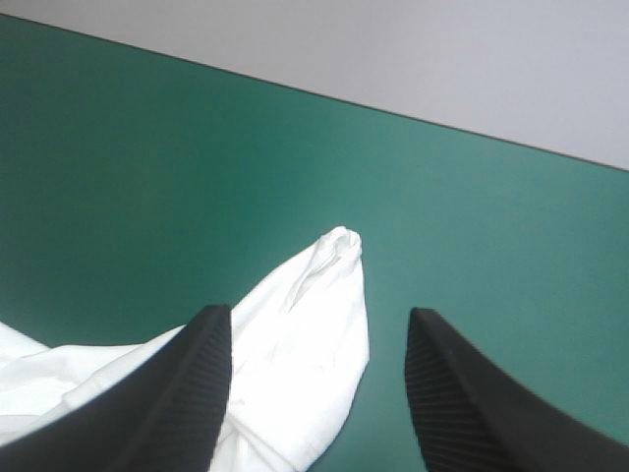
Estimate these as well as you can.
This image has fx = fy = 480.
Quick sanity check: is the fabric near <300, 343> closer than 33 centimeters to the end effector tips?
yes
